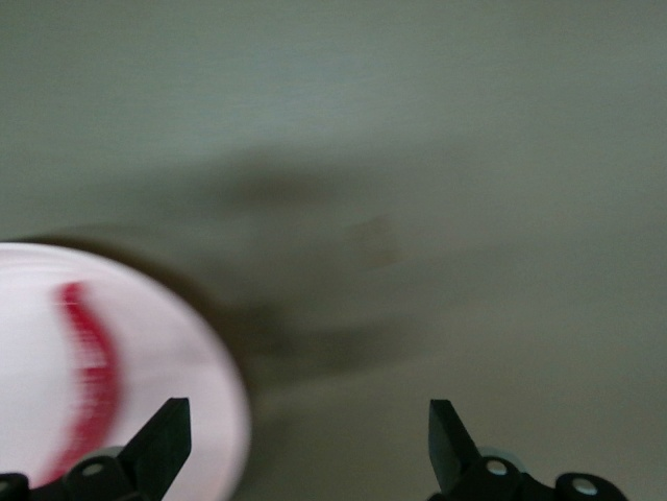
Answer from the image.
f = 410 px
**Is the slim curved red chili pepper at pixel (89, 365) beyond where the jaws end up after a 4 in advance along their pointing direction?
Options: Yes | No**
No

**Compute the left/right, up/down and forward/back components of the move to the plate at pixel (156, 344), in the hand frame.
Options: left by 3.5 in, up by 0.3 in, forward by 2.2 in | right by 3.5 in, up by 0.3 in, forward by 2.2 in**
left by 3.5 in, up by 0.3 in, forward by 2.2 in

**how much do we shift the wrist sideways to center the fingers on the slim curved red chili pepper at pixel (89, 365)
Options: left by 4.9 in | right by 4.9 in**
left by 4.9 in

